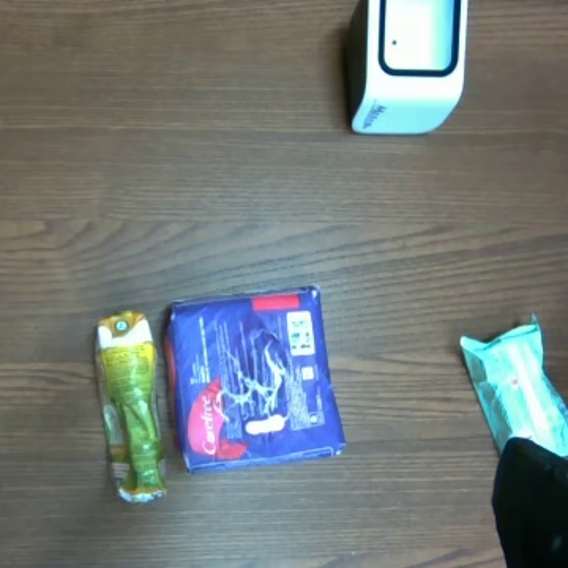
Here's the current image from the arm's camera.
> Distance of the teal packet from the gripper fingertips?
42.0cm
